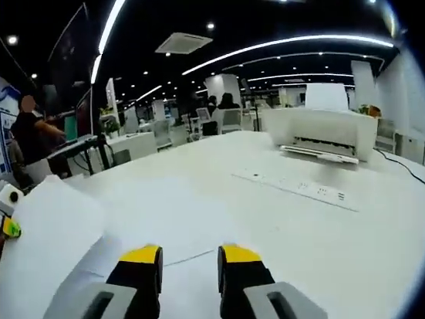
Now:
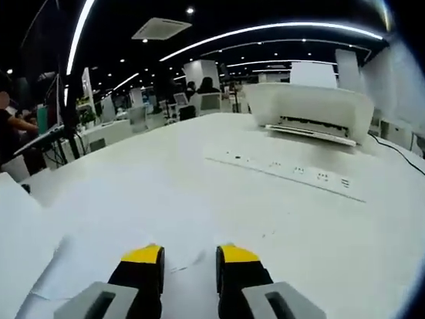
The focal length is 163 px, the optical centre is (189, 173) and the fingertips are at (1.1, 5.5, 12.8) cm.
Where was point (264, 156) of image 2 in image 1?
[278, 174]
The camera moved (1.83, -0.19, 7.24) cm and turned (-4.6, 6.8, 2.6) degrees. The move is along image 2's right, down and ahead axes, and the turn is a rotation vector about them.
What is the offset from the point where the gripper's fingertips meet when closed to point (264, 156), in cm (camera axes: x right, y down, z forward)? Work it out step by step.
Match in image 1: (278, 174)
Lens distortion: too large to triangulate
Depth ≈ 27.5 cm
Right of the camera ≈ 13.9 cm
Down from the camera ≈ -3.2 cm
From the fingertips = (right, down, depth) − fingertips = (13.9, -3.2, 27.5) − (1.1, 5.5, 12.8) = (12.8, -8.7, 14.7) cm
Is that point where the fingertips would close? no
